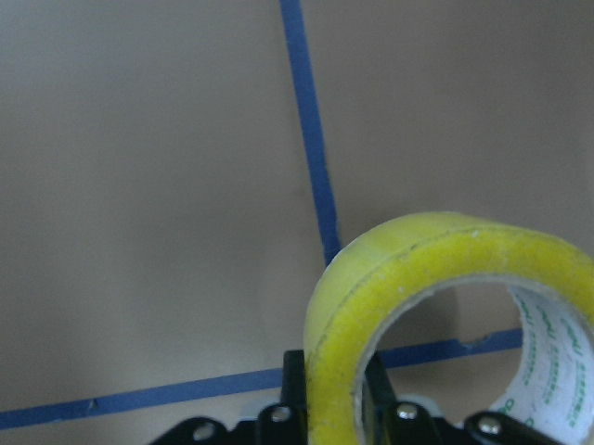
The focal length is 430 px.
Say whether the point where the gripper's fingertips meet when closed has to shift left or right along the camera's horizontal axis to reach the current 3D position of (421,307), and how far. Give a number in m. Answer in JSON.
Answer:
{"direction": "right", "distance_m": 0.046}

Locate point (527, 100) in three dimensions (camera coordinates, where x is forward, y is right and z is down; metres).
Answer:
(0.195, 0.103, -0.054)

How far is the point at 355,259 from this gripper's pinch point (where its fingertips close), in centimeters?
4.6

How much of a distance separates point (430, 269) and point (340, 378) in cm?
4.5

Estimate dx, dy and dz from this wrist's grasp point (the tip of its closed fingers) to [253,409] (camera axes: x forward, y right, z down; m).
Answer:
(0.049, -0.035, 0.033)

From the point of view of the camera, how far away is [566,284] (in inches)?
5.46

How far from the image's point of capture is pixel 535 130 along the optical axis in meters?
0.196

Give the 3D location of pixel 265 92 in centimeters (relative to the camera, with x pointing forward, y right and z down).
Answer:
(20.1, -1.7, -6.0)

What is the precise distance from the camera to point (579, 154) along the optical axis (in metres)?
0.196

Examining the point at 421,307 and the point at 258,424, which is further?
the point at 421,307

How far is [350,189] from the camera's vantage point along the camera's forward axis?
202mm

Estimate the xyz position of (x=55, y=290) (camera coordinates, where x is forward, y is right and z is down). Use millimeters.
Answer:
(213, -123, 35)

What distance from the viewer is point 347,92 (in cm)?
19.9

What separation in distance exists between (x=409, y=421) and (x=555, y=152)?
0.490 feet

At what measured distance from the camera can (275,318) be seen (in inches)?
8.21

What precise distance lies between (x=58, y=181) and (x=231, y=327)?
111 mm

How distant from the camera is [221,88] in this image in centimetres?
20.2

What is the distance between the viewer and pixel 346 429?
14.0cm

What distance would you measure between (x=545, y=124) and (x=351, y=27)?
0.326 ft

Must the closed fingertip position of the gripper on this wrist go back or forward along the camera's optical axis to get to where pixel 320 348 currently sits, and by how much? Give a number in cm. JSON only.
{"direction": "back", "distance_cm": 2.2}

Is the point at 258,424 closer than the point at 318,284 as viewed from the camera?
Yes

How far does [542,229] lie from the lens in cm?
19.9

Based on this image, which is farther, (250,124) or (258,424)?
(250,124)

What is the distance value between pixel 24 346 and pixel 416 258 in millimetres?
202

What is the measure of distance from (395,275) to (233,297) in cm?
10.0
